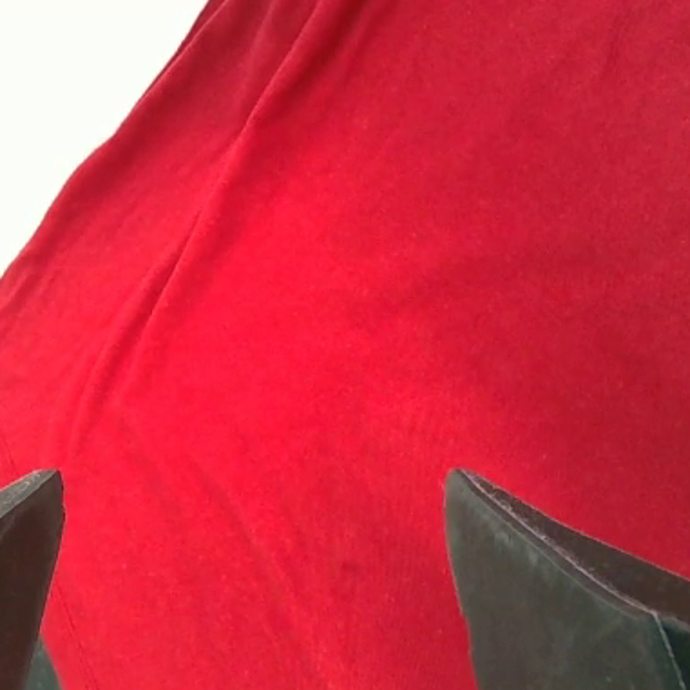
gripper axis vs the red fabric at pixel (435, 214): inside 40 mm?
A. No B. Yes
A
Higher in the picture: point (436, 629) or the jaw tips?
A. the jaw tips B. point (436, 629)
A
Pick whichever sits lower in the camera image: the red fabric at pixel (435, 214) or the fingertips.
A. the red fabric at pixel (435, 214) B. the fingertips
B
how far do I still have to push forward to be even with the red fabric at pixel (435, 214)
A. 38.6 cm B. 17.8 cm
B
